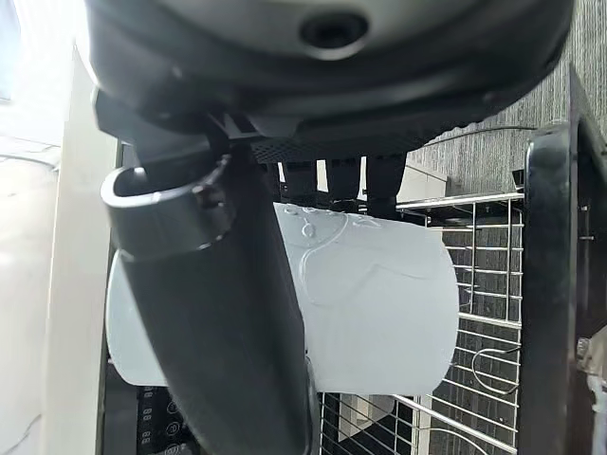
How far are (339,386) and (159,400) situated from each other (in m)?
0.266

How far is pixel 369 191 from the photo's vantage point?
143mm

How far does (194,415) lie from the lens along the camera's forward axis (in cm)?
6.4

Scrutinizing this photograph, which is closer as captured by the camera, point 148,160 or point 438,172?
point 148,160

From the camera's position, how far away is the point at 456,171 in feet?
2.171

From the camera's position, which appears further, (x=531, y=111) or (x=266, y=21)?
(x=531, y=111)

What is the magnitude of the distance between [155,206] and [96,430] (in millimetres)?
289

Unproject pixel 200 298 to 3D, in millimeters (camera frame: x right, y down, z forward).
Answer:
(-20, 12, 54)

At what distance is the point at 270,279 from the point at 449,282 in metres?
0.081

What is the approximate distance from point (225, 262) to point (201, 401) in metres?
0.034

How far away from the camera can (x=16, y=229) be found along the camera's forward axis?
54.9 cm

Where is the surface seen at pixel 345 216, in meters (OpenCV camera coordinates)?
(0.016, -0.007, 0.109)

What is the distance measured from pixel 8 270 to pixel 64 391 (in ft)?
1.668

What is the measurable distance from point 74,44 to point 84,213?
13.3 cm

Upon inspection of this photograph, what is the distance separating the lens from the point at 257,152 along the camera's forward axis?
7.5 centimetres

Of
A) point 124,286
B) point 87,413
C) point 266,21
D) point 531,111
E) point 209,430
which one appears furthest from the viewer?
point 531,111

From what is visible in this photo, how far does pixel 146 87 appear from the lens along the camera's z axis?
46 millimetres

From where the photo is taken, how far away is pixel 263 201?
0.061 metres

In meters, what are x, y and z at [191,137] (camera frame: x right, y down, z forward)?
(-0.021, -0.018, 0.052)

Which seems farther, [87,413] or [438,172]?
[438,172]

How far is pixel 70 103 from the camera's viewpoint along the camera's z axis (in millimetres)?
220

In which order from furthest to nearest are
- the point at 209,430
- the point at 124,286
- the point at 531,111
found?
the point at 531,111, the point at 124,286, the point at 209,430

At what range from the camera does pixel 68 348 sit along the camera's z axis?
218 millimetres
